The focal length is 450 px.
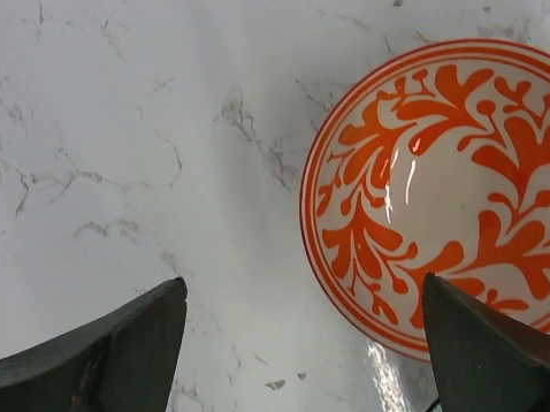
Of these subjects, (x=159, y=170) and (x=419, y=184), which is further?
(x=159, y=170)

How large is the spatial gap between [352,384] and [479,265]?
0.092 metres

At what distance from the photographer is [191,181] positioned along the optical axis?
0.241 metres

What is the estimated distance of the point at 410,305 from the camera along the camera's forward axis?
18.3 centimetres

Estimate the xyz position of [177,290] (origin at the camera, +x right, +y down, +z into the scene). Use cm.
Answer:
(-3.0, 2.6, 14.1)

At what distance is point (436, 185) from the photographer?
7.87 inches

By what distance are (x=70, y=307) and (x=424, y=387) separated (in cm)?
20.1

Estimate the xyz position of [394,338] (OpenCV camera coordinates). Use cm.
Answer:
(4.5, 5.0, 16.4)

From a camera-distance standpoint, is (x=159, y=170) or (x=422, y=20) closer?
(x=422, y=20)

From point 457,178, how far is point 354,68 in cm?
7.1

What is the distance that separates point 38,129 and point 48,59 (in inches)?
1.50

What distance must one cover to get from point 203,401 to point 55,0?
0.230 metres

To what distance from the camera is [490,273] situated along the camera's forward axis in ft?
0.603

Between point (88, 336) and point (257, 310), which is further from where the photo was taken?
point (257, 310)

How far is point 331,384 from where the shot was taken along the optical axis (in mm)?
231

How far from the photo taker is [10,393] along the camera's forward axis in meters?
0.064

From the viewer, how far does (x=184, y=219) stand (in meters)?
0.243

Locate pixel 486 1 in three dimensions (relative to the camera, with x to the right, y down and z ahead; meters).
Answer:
(0.095, -0.092, 0.199)

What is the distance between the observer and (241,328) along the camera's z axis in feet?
0.789

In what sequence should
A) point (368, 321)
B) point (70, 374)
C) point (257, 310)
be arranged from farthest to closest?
point (257, 310) → point (368, 321) → point (70, 374)

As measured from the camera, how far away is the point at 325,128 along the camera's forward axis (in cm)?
16.3

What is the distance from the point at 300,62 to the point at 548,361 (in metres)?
0.180

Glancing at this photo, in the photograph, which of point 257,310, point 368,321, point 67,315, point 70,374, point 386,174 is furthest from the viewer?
point 67,315
